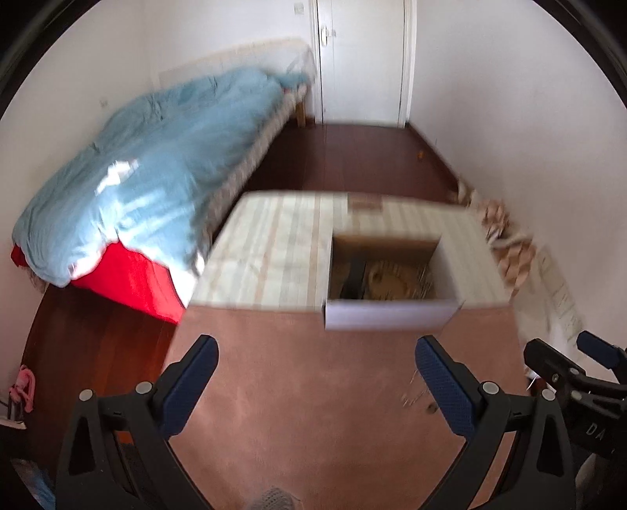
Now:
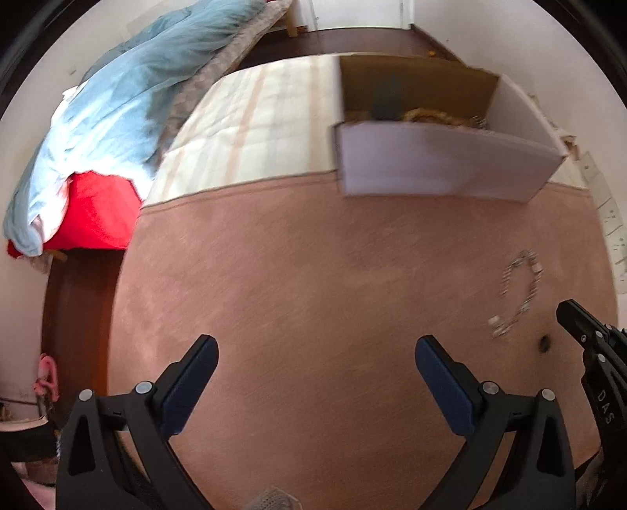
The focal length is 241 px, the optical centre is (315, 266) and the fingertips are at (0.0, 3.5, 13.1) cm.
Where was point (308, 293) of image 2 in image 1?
[300, 379]
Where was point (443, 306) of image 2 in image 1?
[372, 389]
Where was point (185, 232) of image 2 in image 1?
[225, 331]
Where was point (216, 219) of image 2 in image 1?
[249, 330]
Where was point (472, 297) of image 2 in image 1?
[390, 384]
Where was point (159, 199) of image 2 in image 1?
[205, 302]
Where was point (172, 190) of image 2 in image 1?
[215, 299]
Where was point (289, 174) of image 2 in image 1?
[295, 311]
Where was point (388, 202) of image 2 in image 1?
[348, 333]
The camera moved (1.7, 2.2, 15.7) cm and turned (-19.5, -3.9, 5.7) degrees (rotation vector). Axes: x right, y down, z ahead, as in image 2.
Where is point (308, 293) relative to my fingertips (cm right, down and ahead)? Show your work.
In image 1: (300, 379)
Lens distortion: small
Corrected for the turn = (300, 379) rotated by (19.5, 3.9, -5.7) degrees = (324, 290)
Shift in x = 324 - 308 = 16 px
Pixels from centre = 324 - 315 = 9 px
Depth = (focal length * move right - pixels from centre * move ahead) / shift = (241 * 1.7 - 9 * 15.7) / 16 = (409.7 - 141.3) / 16 = 268.4 / 16 = 16.8 cm
Right of the camera = (x - centre x) * depth / focal length = (308 - 315) * 16.8 / 241 = -0.5 cm
Down from the camera = (y - centre y) * depth / focal length = (293 - 266) * 16.8 / 241 = 1.9 cm
Offset = (right, down, depth) - fingertips = (-0.5, 1.9, 16.8) - (0.0, 3.5, 13.1) = (-0.5, -1.6, 3.7) cm
Between the fingers? no
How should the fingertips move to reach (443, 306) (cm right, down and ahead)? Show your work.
In image 1: (372, 389)
Lens distortion: significant, but it mostly cancels in the depth
Corrected for the turn = (372, 389) rotated by (19.5, 3.9, -5.7) degrees = (390, 293)
Shift in x = 390 - 443 = -53 px
Pixels from centre = 390 - 315 = 75 px
Depth = (focal length * move right - pixels from centre * move ahead) / shift = (241 * 1.7 - 75 * 15.7) / (-53) = (409.7 - 1177.5) / (-53) = -767.8 / (-53) = 14.5 cm
Right of the camera: about 8.6 cm
Down from the camera: about 2.7 cm
Offset = (right, down, depth) - fingertips = (8.6, 2.7, 14.5) - (0.0, 3.5, 13.1) = (8.6, -0.8, 1.4) cm
Between the fingers? no
